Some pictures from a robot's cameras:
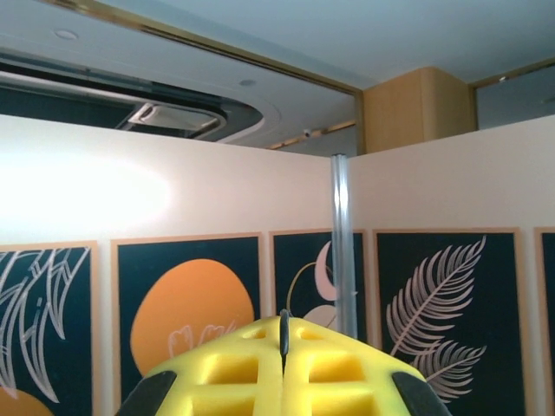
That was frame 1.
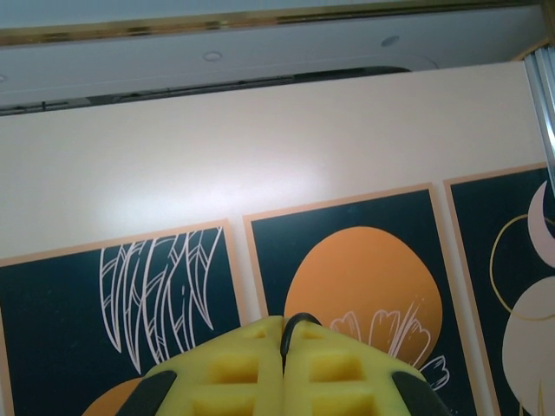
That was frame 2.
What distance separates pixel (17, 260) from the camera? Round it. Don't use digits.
Forty-six centimetres

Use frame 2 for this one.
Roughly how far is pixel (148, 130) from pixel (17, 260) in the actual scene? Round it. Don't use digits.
Twenty-five centimetres

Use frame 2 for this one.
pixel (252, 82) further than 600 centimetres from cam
No

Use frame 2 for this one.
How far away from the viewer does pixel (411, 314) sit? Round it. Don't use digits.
Fifty-five centimetres

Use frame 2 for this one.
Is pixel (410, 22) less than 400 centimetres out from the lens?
Yes

